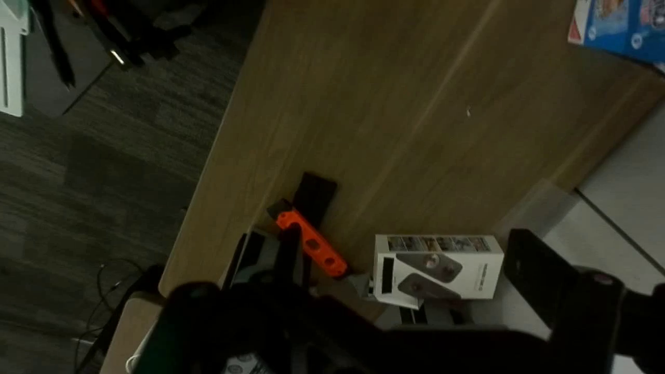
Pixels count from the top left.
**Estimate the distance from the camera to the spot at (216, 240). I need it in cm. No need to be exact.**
78 centimetres.

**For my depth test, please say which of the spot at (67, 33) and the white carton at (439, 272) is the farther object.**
The white carton at (439, 272).

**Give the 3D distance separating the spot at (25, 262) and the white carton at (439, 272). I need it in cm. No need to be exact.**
194 centimetres.

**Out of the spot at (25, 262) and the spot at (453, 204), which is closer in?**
The spot at (453, 204).

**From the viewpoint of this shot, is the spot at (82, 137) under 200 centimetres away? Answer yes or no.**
Yes.

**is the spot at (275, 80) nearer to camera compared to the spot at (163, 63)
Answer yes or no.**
Yes.

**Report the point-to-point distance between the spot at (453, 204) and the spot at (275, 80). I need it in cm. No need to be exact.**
40 centimetres.

